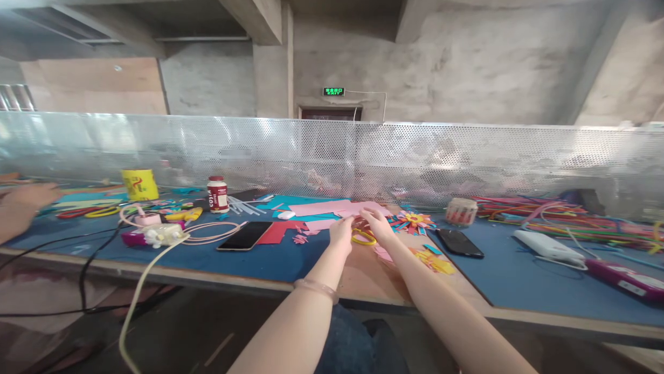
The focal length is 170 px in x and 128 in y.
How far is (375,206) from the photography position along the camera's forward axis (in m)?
0.728

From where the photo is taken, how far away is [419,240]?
47.2 centimetres

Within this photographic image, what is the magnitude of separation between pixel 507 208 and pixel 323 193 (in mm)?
798

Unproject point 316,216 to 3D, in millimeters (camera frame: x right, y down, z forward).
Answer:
(-55, 144, 612)

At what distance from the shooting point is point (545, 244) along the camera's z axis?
16.36 inches

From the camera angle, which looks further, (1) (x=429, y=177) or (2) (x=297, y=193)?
(2) (x=297, y=193)

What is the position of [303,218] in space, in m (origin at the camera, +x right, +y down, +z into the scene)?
(-0.101, 0.146, 0.596)

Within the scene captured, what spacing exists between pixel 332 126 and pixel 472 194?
78.6cm

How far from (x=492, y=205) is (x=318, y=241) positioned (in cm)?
77.0

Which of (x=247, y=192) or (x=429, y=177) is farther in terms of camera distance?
(x=247, y=192)

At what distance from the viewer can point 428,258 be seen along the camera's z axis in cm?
37.8

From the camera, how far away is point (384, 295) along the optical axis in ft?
0.903

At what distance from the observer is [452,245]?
0.446m

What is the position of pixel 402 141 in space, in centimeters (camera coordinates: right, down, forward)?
(31.4, -26.9, 74.7)

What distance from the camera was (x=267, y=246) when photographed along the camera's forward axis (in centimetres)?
41.1

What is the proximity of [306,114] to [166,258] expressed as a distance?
2.948 m

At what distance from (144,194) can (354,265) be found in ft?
3.143

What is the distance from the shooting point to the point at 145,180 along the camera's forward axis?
29.23 inches

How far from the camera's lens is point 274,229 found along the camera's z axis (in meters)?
0.492

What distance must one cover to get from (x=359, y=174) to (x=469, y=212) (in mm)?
468
